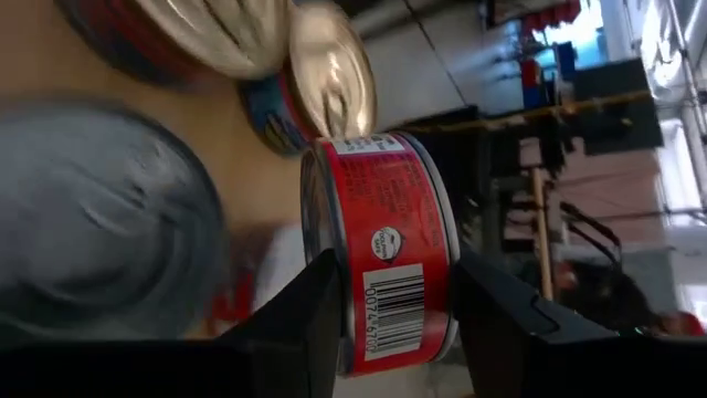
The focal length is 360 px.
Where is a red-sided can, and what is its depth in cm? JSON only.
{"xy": [381, 249], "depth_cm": 9.0}
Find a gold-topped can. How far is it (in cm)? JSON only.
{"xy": [329, 72], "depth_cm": 20.4}
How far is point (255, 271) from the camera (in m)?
0.159
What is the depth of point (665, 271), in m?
2.551
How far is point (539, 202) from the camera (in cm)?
212.5
